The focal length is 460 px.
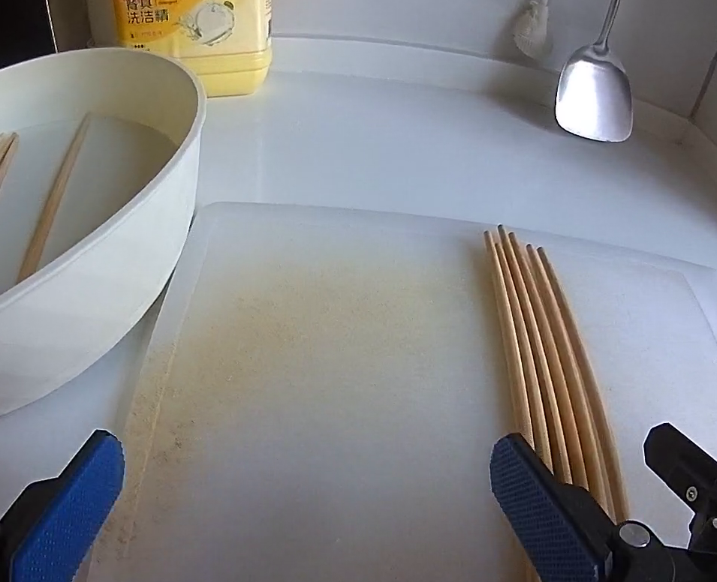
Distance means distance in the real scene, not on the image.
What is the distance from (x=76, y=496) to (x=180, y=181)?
142 millimetres

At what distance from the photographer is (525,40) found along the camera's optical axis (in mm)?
409

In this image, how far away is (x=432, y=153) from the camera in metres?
0.34

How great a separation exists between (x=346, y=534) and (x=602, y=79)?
17.55 inches

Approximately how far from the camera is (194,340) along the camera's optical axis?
0.20 m

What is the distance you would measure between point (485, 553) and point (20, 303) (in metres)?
0.18

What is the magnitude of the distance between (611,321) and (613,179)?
0.659ft

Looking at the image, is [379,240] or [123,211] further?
[379,240]

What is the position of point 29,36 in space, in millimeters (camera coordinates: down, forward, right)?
(-244, 297, -295)

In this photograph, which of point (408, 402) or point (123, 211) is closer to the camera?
point (123, 211)

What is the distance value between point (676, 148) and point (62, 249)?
66.0 centimetres

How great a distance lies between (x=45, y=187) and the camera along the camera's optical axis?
23.8cm

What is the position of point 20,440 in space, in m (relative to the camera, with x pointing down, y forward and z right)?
(0.066, 0.155, -0.148)

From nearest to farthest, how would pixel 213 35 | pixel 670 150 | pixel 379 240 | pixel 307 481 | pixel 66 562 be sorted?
pixel 66 562 < pixel 307 481 < pixel 379 240 < pixel 213 35 < pixel 670 150

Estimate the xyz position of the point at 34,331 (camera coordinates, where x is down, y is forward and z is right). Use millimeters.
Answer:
(14, 133, -114)

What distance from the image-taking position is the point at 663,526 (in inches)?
6.11

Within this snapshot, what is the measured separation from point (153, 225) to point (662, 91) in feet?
1.97

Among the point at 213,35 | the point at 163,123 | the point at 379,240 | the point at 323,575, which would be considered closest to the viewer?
the point at 323,575

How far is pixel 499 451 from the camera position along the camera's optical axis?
10.8cm

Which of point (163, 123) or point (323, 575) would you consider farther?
point (163, 123)

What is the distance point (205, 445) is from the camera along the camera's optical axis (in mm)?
163

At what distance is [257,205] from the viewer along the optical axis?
26.4 cm

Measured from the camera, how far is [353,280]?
230mm
